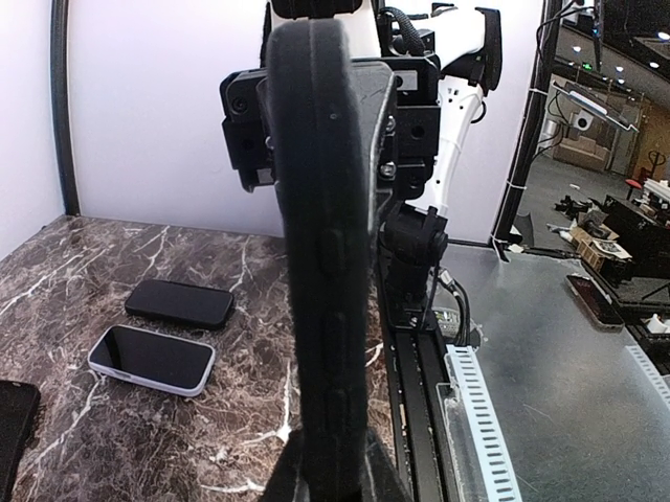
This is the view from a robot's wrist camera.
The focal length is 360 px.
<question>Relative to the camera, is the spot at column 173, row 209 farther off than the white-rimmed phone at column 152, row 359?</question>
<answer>Yep</answer>
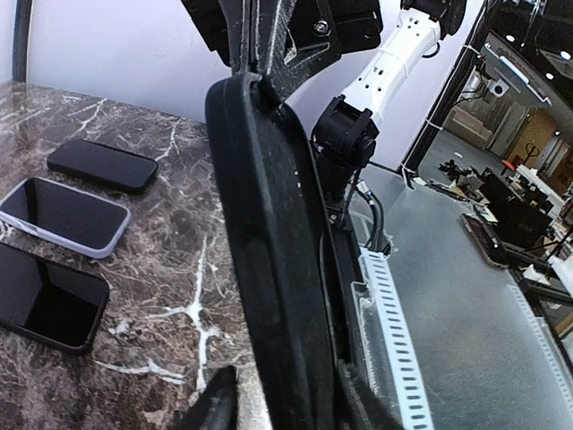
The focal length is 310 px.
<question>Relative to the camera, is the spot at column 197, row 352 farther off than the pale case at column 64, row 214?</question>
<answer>Nope</answer>
